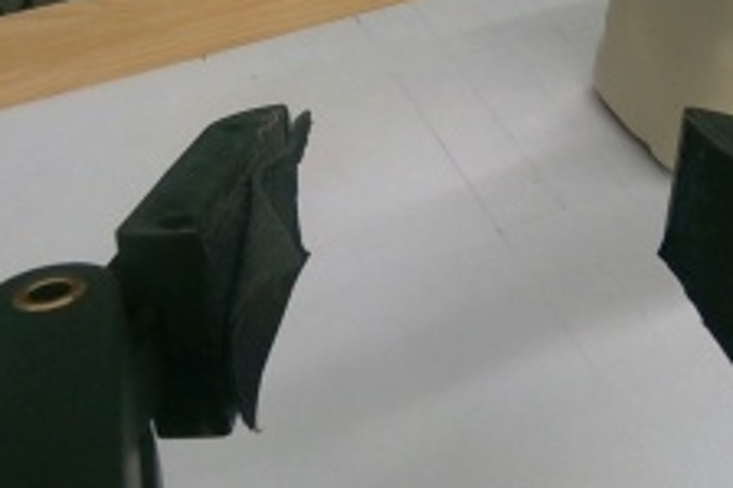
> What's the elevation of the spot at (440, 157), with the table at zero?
Its height is 0.0 centimeters.
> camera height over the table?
It's 23.0 centimeters up.
